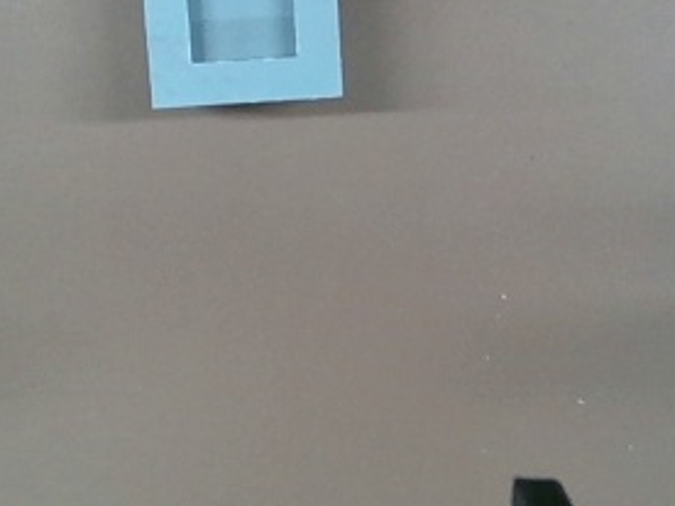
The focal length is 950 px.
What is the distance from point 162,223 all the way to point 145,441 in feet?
0.42

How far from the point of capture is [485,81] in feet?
1.69

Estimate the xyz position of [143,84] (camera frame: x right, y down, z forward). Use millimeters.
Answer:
(-106, -93, 507)

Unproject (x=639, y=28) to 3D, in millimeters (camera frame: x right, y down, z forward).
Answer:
(166, -124, 512)

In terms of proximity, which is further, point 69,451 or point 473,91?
point 69,451

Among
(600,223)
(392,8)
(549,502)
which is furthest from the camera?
(600,223)

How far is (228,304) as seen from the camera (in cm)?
53.8

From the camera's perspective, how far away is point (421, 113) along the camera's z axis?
0.52m

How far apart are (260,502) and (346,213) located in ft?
0.59

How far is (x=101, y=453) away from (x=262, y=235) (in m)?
0.16

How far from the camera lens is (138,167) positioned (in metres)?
0.52

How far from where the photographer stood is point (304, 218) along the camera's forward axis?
528 mm

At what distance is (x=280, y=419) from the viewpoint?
556 millimetres

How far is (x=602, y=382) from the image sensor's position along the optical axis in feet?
1.83

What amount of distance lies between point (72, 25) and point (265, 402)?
0.782 ft

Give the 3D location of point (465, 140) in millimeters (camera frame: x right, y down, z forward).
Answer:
(71, -63, 522)

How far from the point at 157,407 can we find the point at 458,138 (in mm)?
230

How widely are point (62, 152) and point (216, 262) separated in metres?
0.10

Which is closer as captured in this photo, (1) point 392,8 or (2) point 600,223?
(1) point 392,8

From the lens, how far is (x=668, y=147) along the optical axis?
1.733 ft

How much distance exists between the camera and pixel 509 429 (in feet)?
1.85

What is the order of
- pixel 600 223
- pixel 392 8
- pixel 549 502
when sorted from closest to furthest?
1. pixel 549 502
2. pixel 392 8
3. pixel 600 223
